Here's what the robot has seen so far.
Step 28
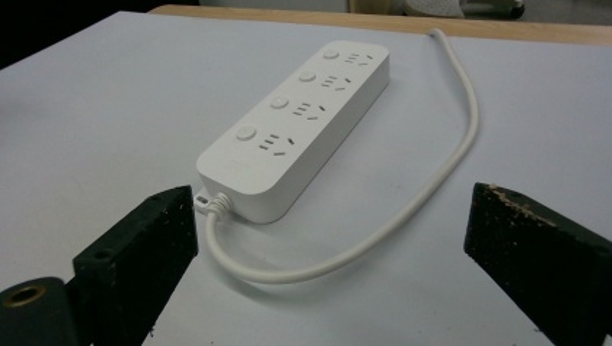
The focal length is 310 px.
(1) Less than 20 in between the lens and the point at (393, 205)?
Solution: yes
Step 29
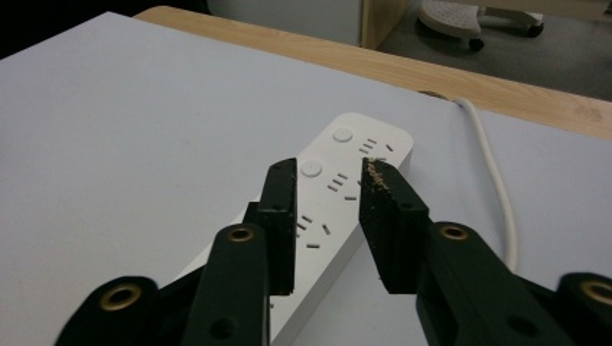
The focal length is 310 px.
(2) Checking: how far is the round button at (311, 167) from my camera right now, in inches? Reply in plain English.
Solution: Roughly 9.0 in from the viewpoint.
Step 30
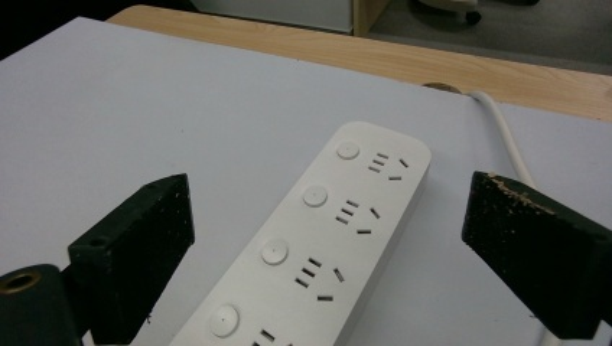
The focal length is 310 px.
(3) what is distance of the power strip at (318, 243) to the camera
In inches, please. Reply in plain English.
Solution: Approximately 6.9 in.
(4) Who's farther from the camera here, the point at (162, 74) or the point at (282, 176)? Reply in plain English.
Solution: The point at (162, 74).
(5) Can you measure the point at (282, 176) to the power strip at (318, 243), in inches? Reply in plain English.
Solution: Around 3.4 in.
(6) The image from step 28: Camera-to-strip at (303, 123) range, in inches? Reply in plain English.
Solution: The camera is 9.1 in from the strip at (303, 123).
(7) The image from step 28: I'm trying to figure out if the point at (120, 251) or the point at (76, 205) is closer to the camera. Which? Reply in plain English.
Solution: The point at (120, 251) sits closer.
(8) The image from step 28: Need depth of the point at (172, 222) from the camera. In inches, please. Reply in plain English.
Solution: Estimated at 3.2 in.
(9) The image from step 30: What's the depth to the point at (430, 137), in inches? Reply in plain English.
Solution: Its depth is about 10.2 in.
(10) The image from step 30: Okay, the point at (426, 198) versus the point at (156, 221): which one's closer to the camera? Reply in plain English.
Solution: The point at (156, 221) sits closer.
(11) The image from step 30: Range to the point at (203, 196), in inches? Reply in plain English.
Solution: Somewhere near 9.7 in.
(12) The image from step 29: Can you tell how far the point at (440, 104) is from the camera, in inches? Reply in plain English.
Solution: I'd estimate 12.7 in.
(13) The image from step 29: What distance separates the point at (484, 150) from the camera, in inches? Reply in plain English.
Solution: 10.1 in or so.
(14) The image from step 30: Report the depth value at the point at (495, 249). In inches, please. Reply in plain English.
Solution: The point at (495, 249) sits about 3.3 in away.
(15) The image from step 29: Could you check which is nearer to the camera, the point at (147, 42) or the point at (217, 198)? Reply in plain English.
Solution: I'd say the point at (217, 198).
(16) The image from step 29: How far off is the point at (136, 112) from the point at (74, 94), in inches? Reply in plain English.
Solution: Estimated: 4.1 in.
